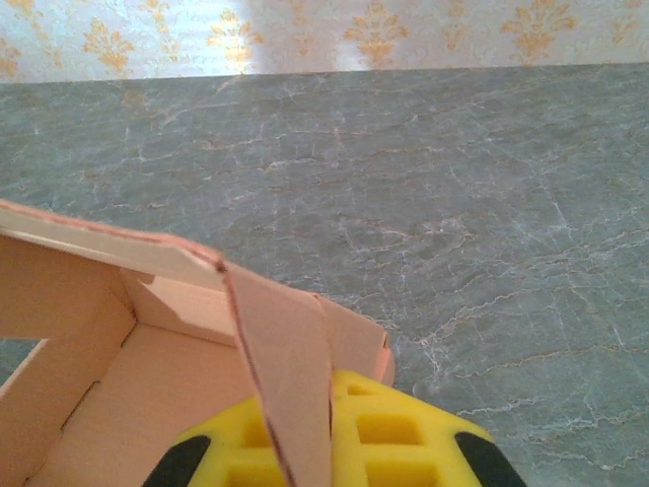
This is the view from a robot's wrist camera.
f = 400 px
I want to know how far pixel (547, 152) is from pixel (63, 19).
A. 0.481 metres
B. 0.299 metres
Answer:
A
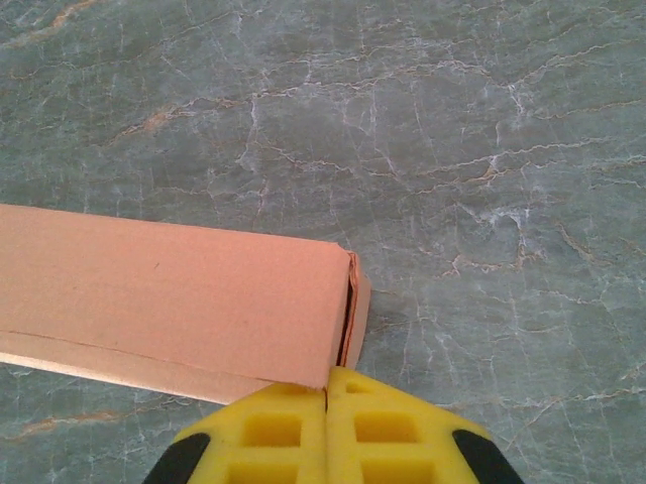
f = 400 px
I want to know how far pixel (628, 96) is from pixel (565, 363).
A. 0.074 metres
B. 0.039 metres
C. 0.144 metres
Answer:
C
